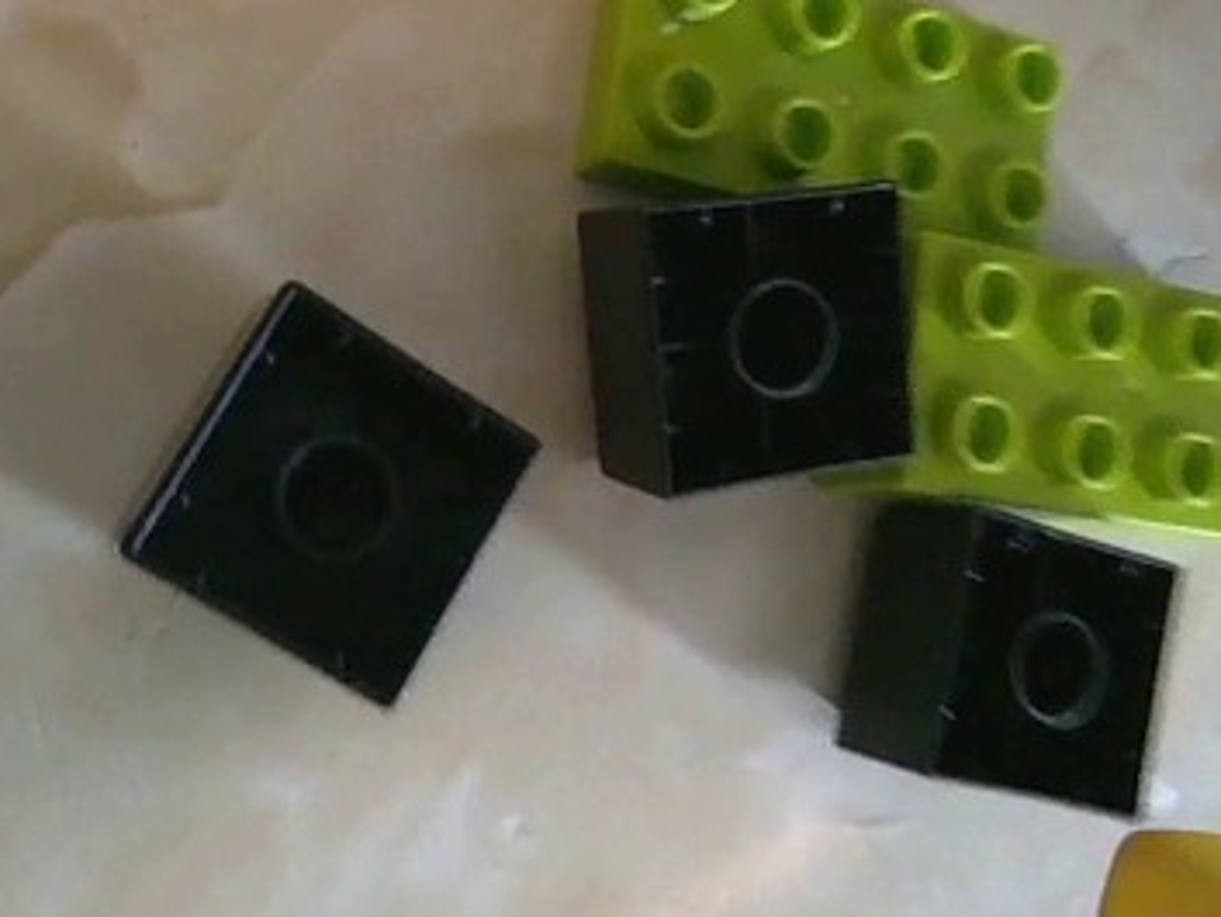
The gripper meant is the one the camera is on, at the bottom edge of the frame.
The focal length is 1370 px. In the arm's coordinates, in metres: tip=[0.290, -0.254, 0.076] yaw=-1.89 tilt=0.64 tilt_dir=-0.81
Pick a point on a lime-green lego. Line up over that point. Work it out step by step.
Lime-green lego: pixel (755, 74)
Spot straight below the gripper: (271, 753)
Offset right in the picture ≈ 0.055 m
Offset up in the picture ≈ 0.081 m
Picture right, in the arm's axes = (cos(yaw), sin(yaw)) = (cos(-1.89), sin(-1.89)) = (-0.314, -0.949)
Picture up, in the arm's axes = (-sin(yaw), cos(yaw)) = (0.949, -0.314)
Move = offset right * picture right + offset up * picture up = 0.055 * (-0.314, -0.949) + 0.081 * (0.949, -0.314) = (0.060, -0.078) m
New position = tip + move = (0.290, -0.254) + (0.060, -0.078) = (0.350, -0.332) m
Length of the move = sqrt(0.060^2 + (-0.078)^2) = 0.098 m
Lined up already (within 0.02 m)? 0.098 >= 0.02, so no
